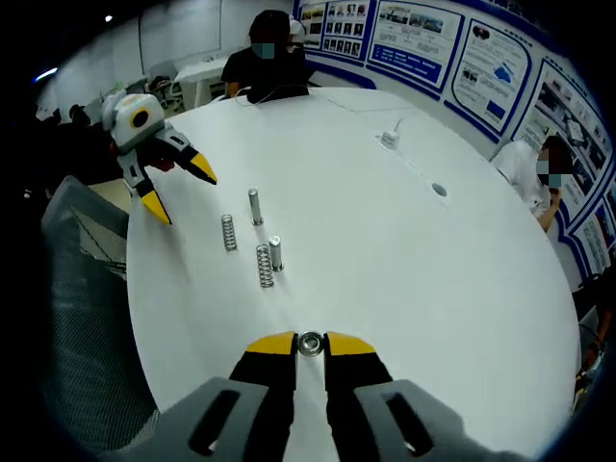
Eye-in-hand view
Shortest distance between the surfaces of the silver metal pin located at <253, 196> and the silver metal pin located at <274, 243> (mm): 64 millimeters
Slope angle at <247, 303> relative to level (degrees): 0°
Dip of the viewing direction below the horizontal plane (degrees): 54°
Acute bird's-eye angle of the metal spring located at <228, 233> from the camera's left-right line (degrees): 71°
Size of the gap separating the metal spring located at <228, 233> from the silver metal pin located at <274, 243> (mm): 55 millimeters
